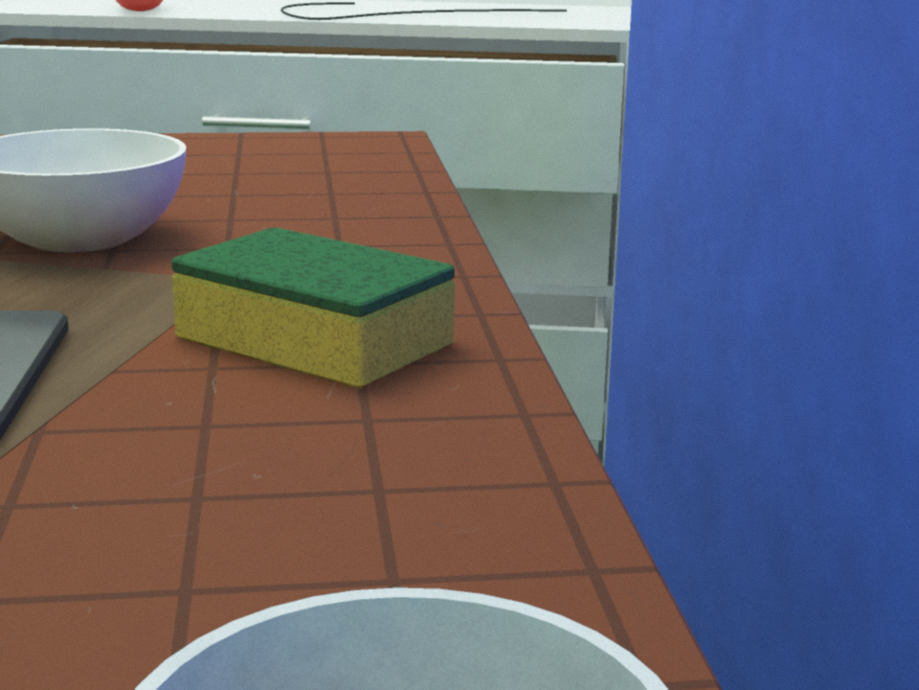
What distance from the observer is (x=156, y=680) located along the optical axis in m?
0.20

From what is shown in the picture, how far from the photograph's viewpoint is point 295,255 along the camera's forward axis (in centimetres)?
58.4

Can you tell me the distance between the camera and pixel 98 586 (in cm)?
39.1

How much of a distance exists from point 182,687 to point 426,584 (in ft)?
0.62

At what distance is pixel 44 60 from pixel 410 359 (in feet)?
3.66

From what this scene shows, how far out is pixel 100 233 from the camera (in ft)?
2.27

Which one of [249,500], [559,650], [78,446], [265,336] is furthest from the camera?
[265,336]

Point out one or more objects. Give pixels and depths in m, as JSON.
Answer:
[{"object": "sponge", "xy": [315, 304], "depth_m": 0.535}]

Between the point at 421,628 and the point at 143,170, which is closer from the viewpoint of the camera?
the point at 421,628

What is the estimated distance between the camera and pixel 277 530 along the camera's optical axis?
425mm

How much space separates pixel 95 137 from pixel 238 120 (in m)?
0.74

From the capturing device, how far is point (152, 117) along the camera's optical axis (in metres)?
1.54

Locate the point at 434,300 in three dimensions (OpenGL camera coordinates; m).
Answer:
(-0.011, 0.019, -0.565)

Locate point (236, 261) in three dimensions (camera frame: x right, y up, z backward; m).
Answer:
(-0.094, 0.036, -0.574)

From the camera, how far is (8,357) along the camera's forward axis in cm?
53.9

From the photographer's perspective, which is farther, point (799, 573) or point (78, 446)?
point (799, 573)

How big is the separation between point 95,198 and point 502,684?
49.8 centimetres

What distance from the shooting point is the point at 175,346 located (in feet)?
1.90
